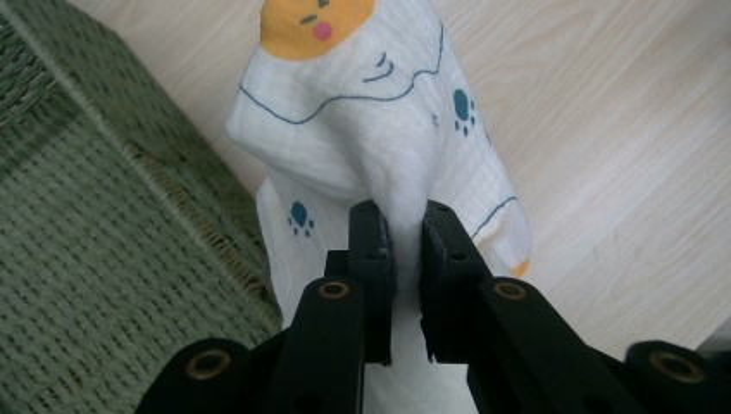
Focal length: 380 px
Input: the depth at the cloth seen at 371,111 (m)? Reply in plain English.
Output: The range from the camera to the cloth seen at 371,111 is 0.098m.
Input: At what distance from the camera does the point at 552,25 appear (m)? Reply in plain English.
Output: The depth of the point at 552,25 is 0.287m.
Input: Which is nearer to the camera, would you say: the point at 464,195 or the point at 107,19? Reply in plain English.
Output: Of the two, the point at 464,195 and the point at 107,19, the one nearest the camera is the point at 464,195.
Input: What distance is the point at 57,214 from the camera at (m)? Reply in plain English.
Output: The camera is separated from the point at 57,214 by 0.293m.
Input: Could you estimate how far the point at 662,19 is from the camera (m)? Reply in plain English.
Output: The distance between the lens and the point at 662,19 is 0.285m.
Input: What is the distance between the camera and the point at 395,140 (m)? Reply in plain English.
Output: The estimated depth of the point at 395,140 from the camera is 0.096m.
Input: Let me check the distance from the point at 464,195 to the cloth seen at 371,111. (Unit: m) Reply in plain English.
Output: The Euclidean distance from the point at 464,195 to the cloth seen at 371,111 measures 0.056m.
